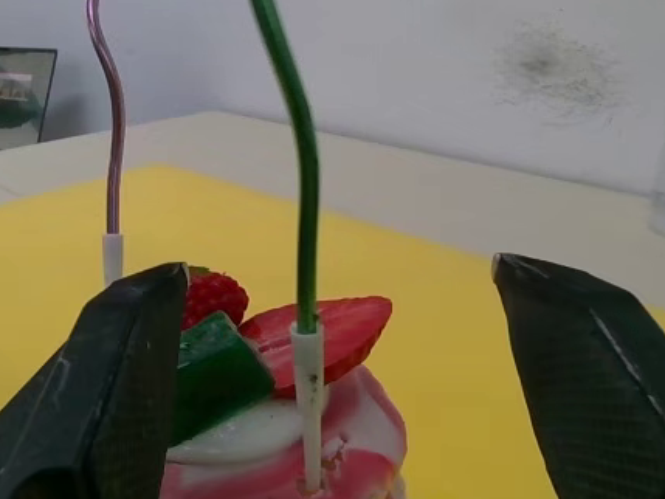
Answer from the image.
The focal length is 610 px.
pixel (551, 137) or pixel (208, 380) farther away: pixel (551, 137)
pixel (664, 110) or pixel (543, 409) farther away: pixel (664, 110)
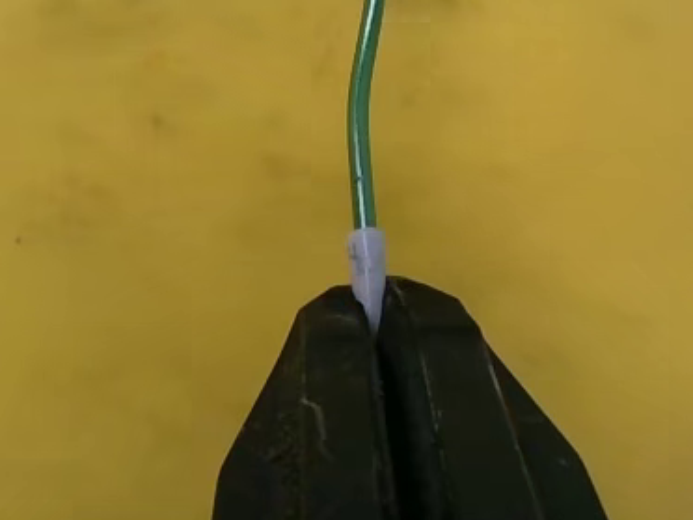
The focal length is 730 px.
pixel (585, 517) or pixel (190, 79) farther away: pixel (190, 79)
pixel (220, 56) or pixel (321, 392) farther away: pixel (220, 56)
